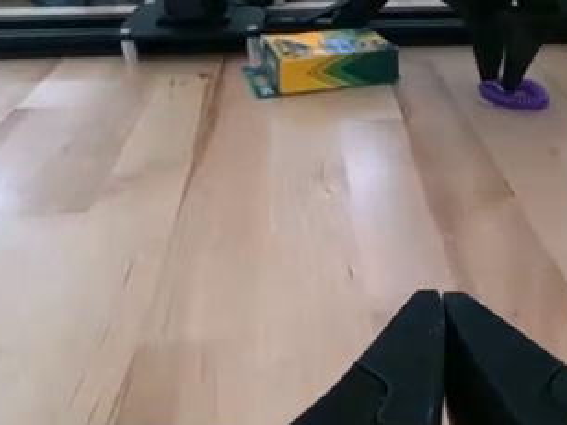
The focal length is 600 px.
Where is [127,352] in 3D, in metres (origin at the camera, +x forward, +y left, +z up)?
(0.245, 0.059, -0.054)

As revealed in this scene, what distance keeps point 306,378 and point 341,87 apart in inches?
11.62

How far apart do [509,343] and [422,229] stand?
22.6cm

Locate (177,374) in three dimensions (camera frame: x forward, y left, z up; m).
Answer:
(0.232, 0.039, -0.061)

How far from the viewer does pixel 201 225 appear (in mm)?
317

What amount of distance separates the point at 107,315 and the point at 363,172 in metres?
0.16

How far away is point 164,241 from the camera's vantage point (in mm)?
308

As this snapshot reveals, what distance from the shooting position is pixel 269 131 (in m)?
0.41

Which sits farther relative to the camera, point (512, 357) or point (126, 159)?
point (126, 159)

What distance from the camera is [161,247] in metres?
0.30

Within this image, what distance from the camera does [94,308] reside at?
270 millimetres

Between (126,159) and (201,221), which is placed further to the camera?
(126,159)

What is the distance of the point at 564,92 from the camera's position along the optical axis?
0.44 m

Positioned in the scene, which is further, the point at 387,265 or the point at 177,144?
the point at 177,144

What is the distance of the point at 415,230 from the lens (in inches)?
11.71

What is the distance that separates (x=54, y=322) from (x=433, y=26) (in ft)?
1.40

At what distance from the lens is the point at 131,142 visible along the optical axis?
1.338 feet
